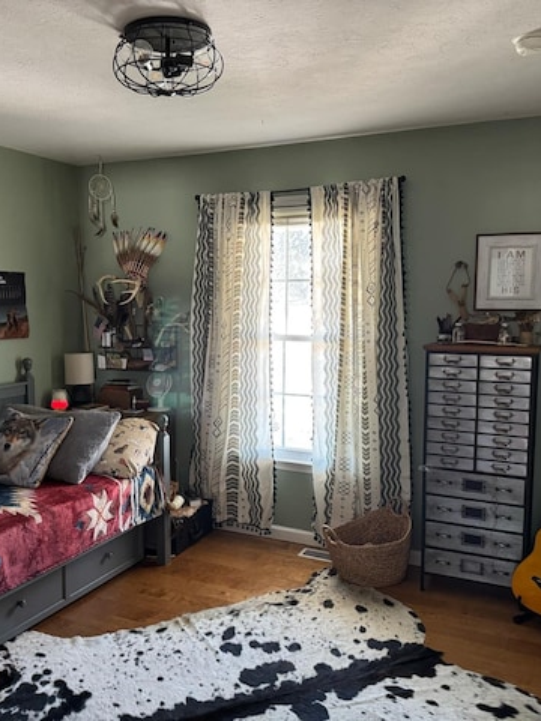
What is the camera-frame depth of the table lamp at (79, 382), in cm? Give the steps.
Opposite edges: (79, 352), (80, 405)
True size parallel to the image plane: about 37.1 cm
Apparent size = sqrt((80 - 79)^2 + (405 - 352)^2) = 53 px
Focal length: about 650 px
Distance = focal length * true size / apparent size = 650 * 37.1 / 53 = 455.0 cm
